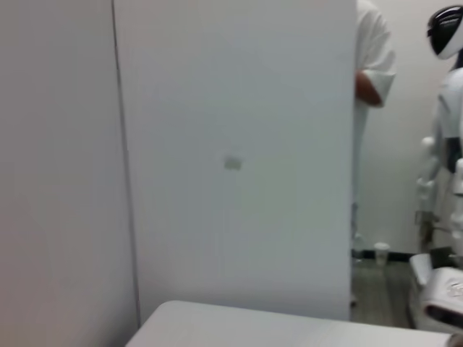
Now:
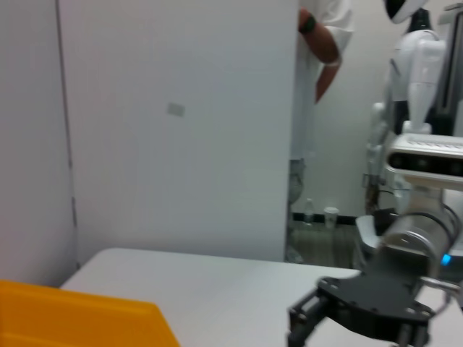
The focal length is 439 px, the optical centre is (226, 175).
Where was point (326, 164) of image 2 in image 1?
[374, 200]
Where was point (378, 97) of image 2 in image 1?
[427, 132]
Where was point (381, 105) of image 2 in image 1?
[430, 140]
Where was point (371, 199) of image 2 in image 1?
[425, 237]
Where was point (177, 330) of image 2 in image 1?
out of view
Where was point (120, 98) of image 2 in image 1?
[180, 154]
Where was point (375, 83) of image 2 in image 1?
[422, 116]
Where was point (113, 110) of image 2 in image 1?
[174, 166]
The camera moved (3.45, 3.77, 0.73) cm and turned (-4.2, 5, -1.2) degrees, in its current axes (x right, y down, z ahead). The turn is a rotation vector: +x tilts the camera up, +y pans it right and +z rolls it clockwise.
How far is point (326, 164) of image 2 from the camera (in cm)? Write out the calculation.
Same point in image 1: (374, 200)
Lens distortion: small
With the camera's turn undone = (374, 200) rotated by (4.2, -5, 1.2) degrees = (332, 170)
Parallax in x = 332 - 326 = 6 px, too small to triangulate
Depth ≈ 283.3 cm
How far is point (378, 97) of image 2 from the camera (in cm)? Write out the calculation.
Same point in image 1: (427, 132)
Lens distortion: small
With the camera's turn undone = (427, 132) rotated by (4.2, -5, 1.2) degrees = (385, 105)
Parallax in y = 105 - 97 = 8 px, too small to triangulate
Depth ≈ 265.8 cm
